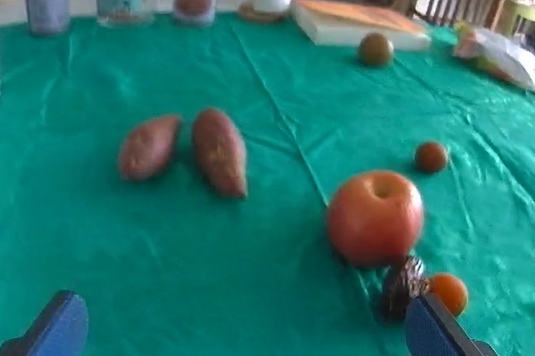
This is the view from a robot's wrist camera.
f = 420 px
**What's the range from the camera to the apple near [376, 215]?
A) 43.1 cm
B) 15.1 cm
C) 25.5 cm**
C)

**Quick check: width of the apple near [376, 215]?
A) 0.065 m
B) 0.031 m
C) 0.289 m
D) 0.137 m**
A)

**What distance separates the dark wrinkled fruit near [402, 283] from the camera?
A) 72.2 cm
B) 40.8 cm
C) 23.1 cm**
C)

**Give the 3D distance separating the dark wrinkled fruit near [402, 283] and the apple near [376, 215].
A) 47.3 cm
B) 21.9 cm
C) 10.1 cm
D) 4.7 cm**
D)

